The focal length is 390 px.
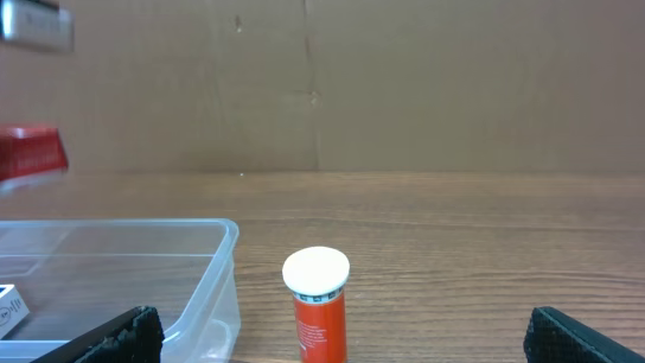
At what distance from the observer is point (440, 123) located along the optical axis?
0.582 m

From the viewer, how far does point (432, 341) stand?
31.4cm

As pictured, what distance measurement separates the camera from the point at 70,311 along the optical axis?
377 millimetres

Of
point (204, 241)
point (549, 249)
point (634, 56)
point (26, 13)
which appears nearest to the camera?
point (26, 13)

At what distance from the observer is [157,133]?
65.5cm

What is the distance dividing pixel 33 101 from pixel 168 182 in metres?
0.266

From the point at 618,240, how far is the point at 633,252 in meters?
0.022

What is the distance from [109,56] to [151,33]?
82mm

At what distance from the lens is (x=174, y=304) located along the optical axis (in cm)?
37.7

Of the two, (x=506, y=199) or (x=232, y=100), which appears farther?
(x=232, y=100)

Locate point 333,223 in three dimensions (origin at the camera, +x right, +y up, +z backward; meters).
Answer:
(0.015, -0.054, -0.495)

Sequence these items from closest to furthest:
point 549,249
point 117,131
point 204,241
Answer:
point 204,241, point 549,249, point 117,131

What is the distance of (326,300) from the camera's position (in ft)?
0.616

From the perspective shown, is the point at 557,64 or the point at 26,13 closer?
the point at 26,13

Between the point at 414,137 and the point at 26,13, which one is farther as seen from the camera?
the point at 414,137

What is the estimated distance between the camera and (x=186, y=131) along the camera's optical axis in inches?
25.43

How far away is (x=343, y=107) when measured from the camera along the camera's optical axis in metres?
0.593

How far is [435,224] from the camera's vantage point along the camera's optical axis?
0.475 m

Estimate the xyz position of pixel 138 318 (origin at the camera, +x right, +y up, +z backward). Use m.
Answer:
(-0.042, -0.031, -0.088)

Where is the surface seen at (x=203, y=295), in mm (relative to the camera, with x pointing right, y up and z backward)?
(-73, -70, -237)

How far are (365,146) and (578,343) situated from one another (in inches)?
21.67

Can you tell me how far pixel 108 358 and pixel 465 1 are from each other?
1.838 ft

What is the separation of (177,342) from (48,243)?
0.214 metres
